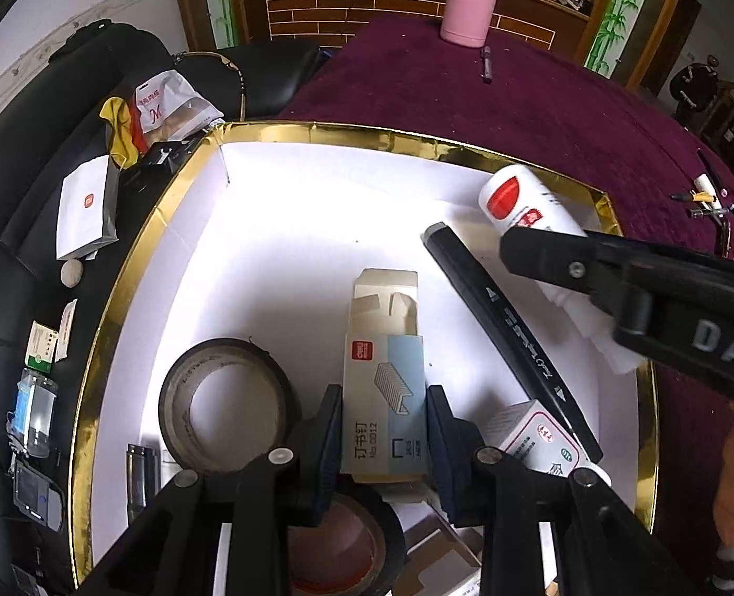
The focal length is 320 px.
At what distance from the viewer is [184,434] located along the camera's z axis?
10.7 centimetres

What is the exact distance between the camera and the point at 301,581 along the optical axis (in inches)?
3.26

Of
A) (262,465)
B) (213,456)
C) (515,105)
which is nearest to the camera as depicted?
(262,465)

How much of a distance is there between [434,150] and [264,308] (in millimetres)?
113

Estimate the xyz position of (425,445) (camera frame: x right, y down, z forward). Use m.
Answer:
(0.020, 0.051, 0.101)

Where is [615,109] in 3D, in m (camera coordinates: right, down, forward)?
(0.365, -0.292, 0.310)

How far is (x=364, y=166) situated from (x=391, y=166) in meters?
0.014

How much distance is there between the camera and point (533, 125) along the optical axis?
24.4 centimetres

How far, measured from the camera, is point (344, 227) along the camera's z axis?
16.4cm

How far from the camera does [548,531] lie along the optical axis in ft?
0.261

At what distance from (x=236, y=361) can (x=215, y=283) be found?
1.86 inches

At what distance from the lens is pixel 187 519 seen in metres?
0.051

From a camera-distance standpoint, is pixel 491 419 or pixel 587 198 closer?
pixel 491 419

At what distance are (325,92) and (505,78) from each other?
0.731ft

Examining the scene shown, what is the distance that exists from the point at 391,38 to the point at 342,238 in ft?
1.193

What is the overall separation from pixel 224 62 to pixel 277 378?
111.9cm

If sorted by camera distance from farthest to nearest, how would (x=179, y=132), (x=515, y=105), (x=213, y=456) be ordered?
1. (x=179, y=132)
2. (x=515, y=105)
3. (x=213, y=456)

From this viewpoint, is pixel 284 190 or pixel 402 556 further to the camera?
pixel 284 190

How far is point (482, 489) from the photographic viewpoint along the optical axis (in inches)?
2.63

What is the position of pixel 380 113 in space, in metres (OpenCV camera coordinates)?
(0.009, -0.148, 0.227)

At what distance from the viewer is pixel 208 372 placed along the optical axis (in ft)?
0.408

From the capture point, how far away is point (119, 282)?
0.103 metres

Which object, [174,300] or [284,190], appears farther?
[284,190]
